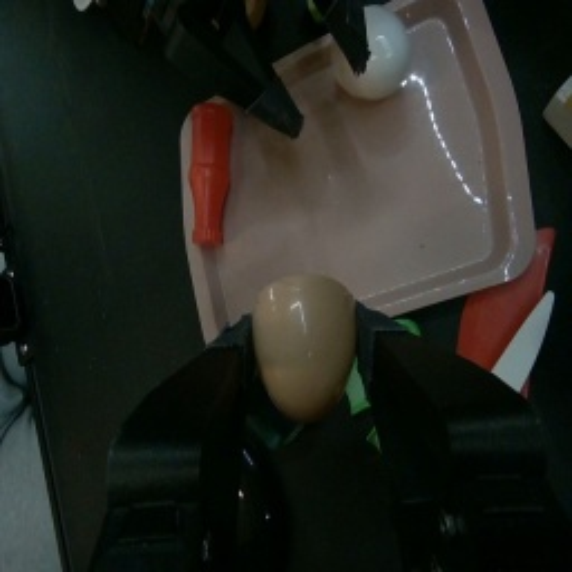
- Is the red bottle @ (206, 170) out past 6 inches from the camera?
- Yep.
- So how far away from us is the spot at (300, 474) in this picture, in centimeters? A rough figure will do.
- It's roughly 31 centimeters from the lens.
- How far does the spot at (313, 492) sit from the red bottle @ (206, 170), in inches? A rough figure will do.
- Around 9 inches.
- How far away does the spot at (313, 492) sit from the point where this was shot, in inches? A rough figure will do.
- Roughly 12 inches from the viewpoint.
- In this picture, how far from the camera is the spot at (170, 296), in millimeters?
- Around 337 millimeters.
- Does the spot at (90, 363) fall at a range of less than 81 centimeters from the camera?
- Yep.
